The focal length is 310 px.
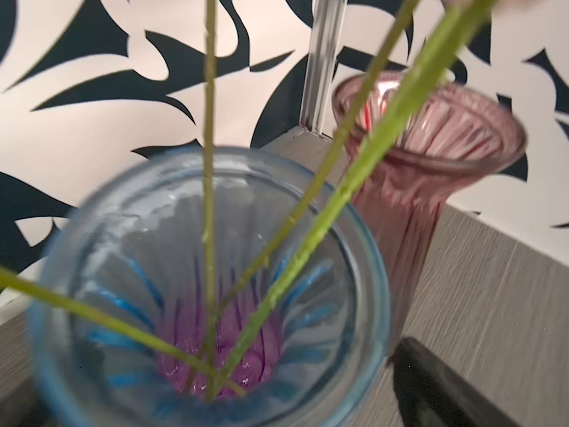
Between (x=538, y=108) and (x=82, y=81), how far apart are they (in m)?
0.514

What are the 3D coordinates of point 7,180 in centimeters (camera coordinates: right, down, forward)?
(-25.6, -2.8, 25.3)

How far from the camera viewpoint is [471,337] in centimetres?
34.4

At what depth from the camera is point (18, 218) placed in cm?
27.7

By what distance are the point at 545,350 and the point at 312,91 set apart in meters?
0.435

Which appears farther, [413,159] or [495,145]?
[495,145]

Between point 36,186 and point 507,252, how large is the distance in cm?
53.0

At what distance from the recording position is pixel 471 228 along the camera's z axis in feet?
1.453

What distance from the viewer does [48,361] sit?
0.245ft

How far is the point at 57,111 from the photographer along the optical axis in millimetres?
259

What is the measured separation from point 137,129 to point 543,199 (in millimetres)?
522

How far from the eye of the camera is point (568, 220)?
0.459 metres

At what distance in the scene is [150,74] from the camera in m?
0.317

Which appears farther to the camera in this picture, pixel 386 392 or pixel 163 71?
pixel 163 71

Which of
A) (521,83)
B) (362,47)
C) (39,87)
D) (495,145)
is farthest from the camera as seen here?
(362,47)

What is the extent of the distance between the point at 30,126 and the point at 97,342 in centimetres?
26.3

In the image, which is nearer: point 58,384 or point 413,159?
point 58,384

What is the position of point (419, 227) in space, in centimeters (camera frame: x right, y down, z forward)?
(8.2, 0.7, 21.2)

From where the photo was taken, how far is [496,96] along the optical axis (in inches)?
16.99

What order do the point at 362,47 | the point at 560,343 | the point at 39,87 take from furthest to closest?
1. the point at 362,47
2. the point at 560,343
3. the point at 39,87

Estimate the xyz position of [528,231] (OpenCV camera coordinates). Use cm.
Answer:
(33.1, 1.9, 49.5)

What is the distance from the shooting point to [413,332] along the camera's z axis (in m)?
0.337

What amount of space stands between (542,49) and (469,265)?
0.241 meters
